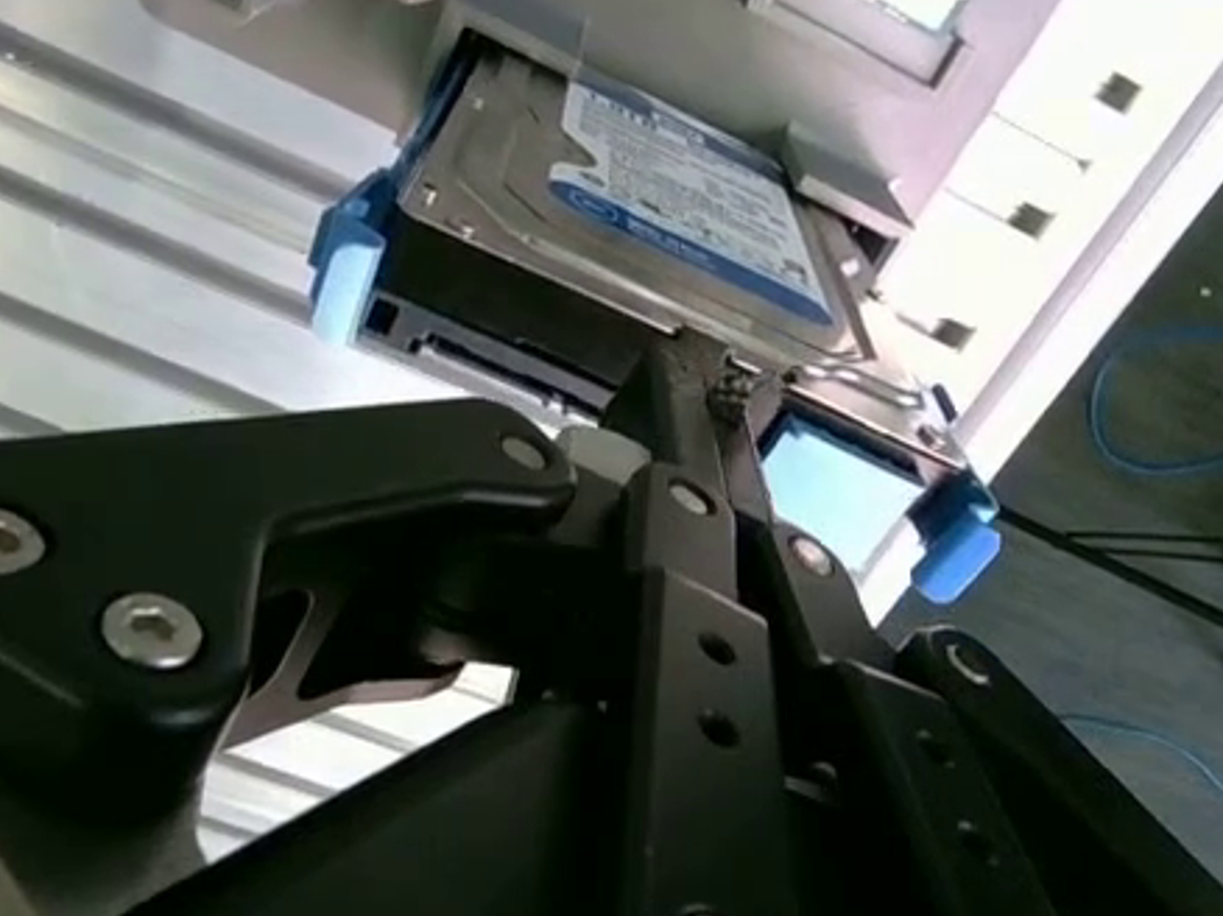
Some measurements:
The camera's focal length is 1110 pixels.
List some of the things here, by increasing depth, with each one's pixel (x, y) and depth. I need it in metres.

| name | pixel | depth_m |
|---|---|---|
| blue drive bracket | [347, 249] | 0.154 |
| blue drive bracket | [953, 523] | 0.182 |
| silver hard drive | [668, 222] | 0.208 |

